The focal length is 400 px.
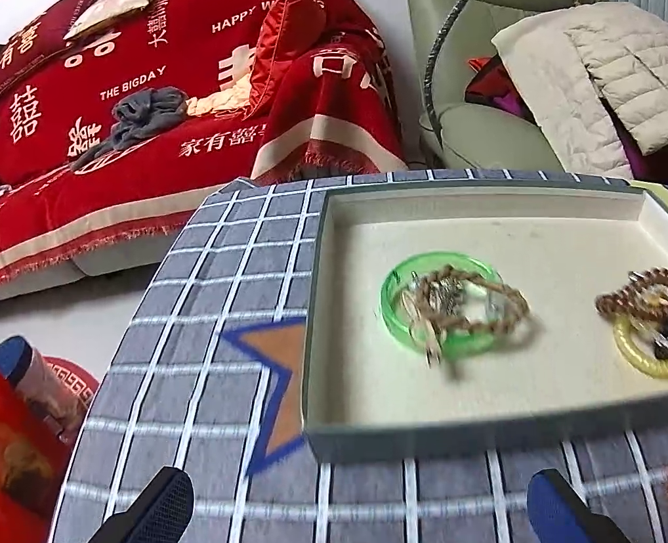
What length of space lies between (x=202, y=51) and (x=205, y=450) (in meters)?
1.478

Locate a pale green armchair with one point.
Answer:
[485, 37]

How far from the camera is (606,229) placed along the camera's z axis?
0.291m

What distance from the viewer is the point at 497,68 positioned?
2.715 feet

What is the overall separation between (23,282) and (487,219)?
4.953 ft

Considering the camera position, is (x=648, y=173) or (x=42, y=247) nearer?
(x=648, y=173)

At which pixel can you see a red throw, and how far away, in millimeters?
(196, 103), 1230 millimeters

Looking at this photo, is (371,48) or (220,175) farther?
(371,48)

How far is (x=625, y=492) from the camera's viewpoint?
0.129 meters

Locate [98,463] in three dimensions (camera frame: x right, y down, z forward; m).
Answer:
(-0.137, 0.100, 0.183)

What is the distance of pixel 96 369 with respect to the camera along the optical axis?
3.382 feet

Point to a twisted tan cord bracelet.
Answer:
(485, 300)

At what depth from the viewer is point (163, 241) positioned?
1.076 m

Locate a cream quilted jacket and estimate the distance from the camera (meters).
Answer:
(637, 78), 0.464 meters

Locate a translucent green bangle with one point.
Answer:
[443, 306]

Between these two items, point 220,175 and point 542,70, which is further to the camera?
point 220,175

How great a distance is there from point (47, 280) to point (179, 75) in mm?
854

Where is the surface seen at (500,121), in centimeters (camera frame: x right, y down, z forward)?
(29.5, -28.9, 67.0)

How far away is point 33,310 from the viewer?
1321 millimetres

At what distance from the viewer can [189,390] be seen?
0.217 meters

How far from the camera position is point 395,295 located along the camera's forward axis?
9.14 inches

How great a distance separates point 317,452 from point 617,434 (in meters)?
0.149
